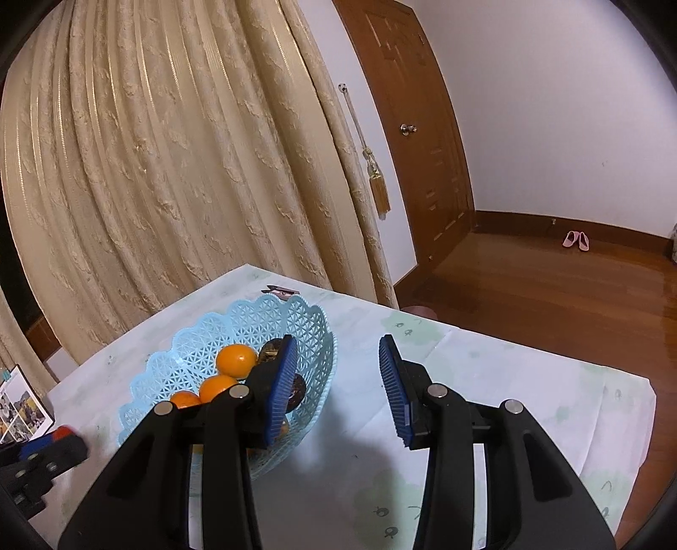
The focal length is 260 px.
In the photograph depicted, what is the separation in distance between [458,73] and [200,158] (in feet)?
6.789

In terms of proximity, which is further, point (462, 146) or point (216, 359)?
point (462, 146)

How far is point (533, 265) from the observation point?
140.6cm

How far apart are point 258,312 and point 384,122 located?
4.309 feet

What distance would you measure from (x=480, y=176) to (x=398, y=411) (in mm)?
2334

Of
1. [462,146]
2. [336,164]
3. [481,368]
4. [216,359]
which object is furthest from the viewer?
[462,146]

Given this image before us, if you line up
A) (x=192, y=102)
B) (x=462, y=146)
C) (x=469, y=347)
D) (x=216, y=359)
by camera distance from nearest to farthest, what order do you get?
(x=469, y=347)
(x=216, y=359)
(x=192, y=102)
(x=462, y=146)

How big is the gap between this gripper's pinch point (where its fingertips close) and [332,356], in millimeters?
35

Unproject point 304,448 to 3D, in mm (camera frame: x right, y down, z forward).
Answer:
(-22, 122, 155)

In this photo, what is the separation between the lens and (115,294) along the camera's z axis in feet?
1.868

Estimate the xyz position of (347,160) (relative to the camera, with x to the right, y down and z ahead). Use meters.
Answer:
(0.042, -0.417, 0.865)

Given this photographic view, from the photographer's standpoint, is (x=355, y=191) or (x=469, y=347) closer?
(x=469, y=347)

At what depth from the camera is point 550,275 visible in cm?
125.1

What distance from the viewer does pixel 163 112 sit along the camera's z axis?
54.8cm

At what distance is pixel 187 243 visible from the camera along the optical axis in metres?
0.616

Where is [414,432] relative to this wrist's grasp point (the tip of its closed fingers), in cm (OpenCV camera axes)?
(2.2, 0.8, -6.6)

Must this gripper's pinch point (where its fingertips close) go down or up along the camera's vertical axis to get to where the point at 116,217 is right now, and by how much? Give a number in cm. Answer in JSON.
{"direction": "up", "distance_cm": 18.9}

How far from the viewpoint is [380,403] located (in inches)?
6.83

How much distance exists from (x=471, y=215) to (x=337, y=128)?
1.699 metres

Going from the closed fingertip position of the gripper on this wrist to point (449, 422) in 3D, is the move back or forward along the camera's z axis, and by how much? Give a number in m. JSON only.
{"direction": "back", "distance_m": 0.068}

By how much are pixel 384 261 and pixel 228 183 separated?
0.670 m

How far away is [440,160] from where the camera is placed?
5.237 ft

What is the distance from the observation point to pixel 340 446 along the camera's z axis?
0.491 ft

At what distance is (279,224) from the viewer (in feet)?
2.772

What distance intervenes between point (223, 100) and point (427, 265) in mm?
1468

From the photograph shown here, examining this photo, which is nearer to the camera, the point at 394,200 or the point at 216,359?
the point at 216,359

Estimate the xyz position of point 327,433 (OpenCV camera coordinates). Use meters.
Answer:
(-0.006, 0.112, 0.163)
